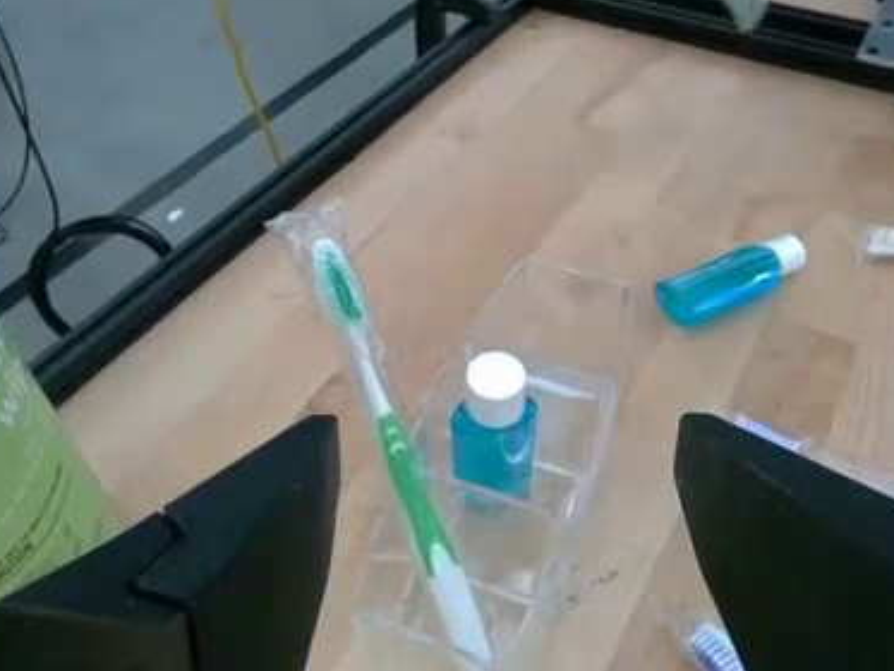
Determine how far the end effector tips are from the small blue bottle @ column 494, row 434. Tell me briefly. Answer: About 217 mm straight-line.
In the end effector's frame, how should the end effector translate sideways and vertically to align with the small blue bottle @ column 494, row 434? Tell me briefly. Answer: Go 15 mm to the right and 106 mm down.
